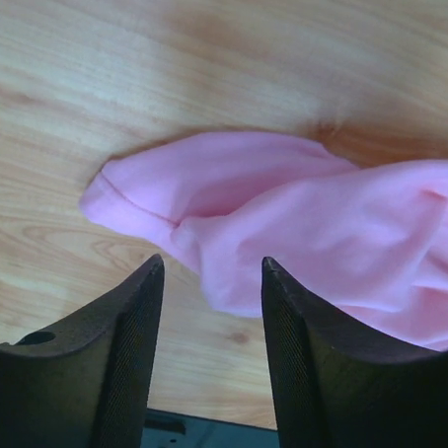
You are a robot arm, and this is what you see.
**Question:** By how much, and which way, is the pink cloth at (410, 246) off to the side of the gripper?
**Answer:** Right by 0.110 m

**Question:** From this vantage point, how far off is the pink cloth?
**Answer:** ~0.212 m

